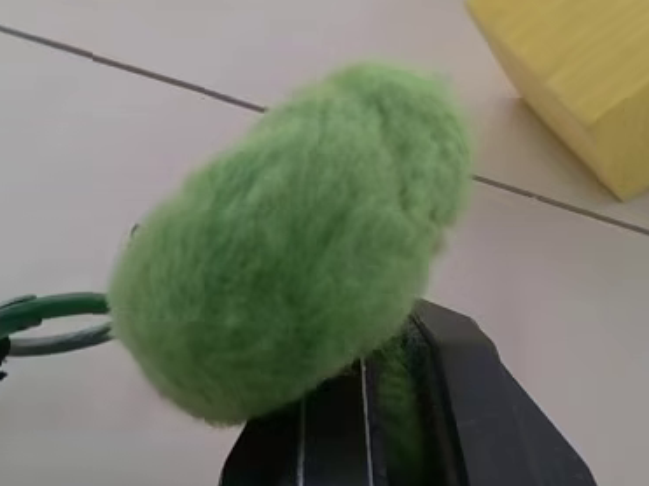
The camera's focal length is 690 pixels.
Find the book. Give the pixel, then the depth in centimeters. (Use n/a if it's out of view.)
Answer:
n/a
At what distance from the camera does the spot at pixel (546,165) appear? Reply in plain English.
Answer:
The spot at pixel (546,165) appears at a camera distance of 19.6 centimetres.
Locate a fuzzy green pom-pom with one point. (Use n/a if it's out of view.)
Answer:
(300,240)
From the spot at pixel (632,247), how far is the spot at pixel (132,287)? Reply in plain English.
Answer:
The Euclidean distance from the spot at pixel (632,247) to the spot at pixel (132,287) measures 14.9 centimetres.
